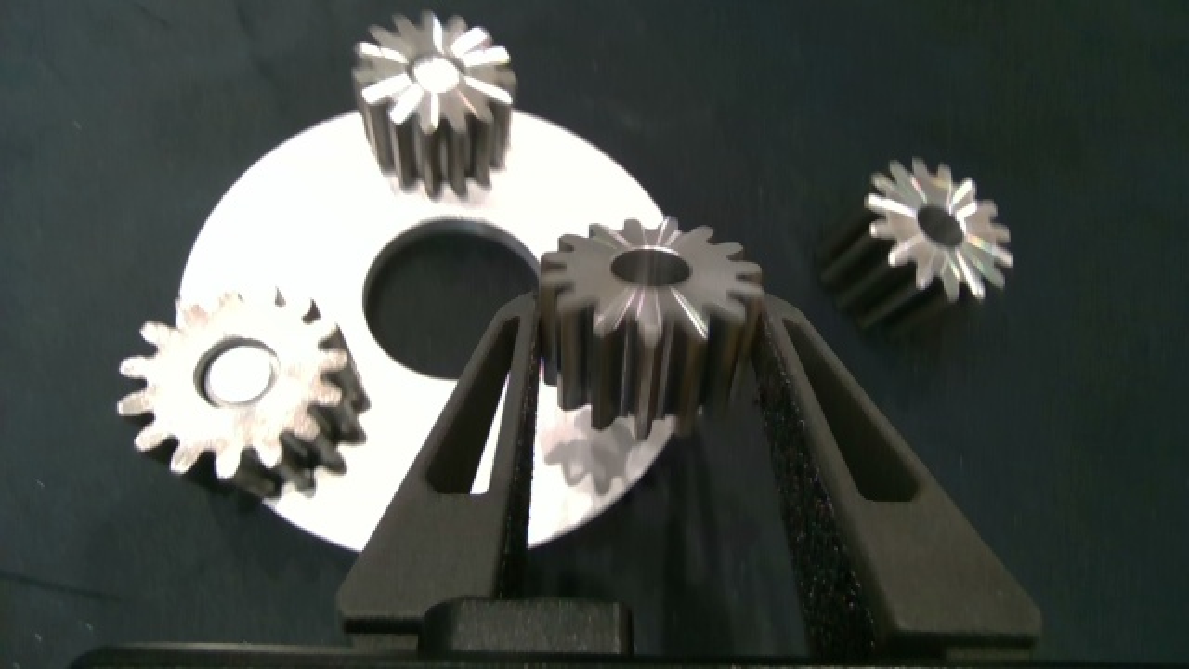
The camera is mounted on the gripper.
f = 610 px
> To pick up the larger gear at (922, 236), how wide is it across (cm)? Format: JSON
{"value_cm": 5.4}
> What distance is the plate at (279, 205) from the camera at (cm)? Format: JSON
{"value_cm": 16.4}
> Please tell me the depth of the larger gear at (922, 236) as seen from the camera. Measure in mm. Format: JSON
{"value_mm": 179}
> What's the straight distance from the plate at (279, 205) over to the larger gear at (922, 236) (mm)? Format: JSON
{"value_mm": 185}
